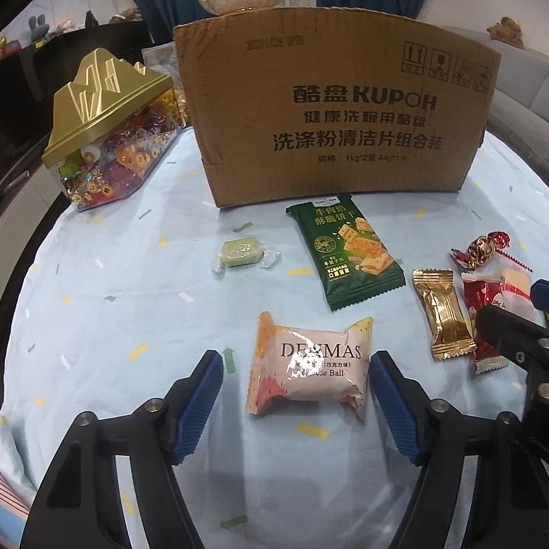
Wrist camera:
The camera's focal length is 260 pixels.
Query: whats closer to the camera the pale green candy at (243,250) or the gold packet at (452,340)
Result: The gold packet, I think.
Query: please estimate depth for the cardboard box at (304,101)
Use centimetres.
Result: Roughly 13.3 centimetres.
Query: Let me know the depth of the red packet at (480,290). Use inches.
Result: The depth is 5.2 inches.
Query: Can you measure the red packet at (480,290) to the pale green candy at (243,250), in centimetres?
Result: ~15.5 centimetres
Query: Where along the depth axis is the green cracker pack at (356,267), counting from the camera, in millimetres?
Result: Around 153 millimetres.
